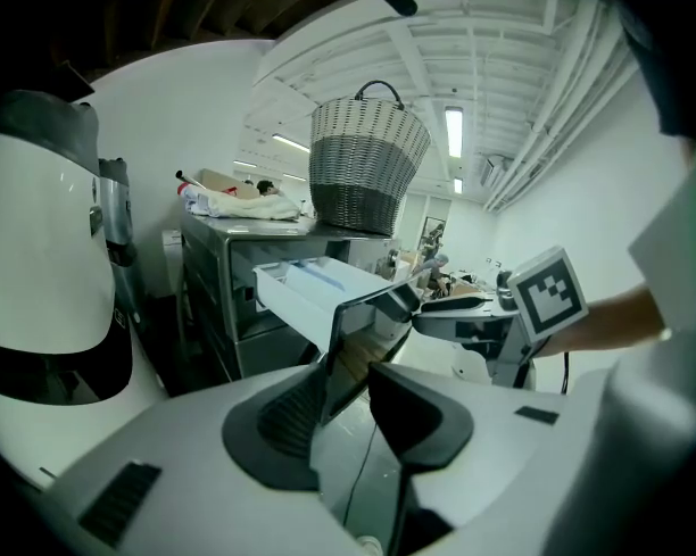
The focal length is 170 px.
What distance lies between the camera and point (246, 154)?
11.364 feet

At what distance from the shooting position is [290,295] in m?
0.167

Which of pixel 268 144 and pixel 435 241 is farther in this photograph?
pixel 435 241

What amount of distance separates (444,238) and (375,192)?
459.2 cm

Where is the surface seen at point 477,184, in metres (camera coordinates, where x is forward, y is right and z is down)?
(3.078, 2.919, -2.099)

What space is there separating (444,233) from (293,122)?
4.376 m

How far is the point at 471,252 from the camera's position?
385.3cm

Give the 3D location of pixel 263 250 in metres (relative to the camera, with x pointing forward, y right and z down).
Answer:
(0.199, -0.105, -0.034)

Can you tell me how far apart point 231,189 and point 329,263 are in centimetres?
97.9

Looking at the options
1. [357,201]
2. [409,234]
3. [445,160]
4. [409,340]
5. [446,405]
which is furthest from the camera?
[409,234]

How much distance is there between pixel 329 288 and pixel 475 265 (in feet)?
16.008

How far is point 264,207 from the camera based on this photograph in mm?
405

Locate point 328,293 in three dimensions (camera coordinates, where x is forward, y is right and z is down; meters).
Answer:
(0.216, -0.025, 0.020)

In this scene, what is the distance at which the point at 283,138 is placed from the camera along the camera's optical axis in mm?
2786

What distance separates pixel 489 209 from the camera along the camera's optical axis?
11.399 ft

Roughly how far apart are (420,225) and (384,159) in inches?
186.45

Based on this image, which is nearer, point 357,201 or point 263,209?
point 263,209

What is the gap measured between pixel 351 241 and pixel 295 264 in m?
0.114

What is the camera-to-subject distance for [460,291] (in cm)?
234.0

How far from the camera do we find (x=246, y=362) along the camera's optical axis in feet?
0.681

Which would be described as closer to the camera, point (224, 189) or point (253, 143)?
point (224, 189)

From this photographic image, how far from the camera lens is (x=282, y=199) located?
462 mm

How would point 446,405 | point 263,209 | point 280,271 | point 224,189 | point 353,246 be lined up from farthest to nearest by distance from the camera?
point 224,189
point 263,209
point 353,246
point 280,271
point 446,405
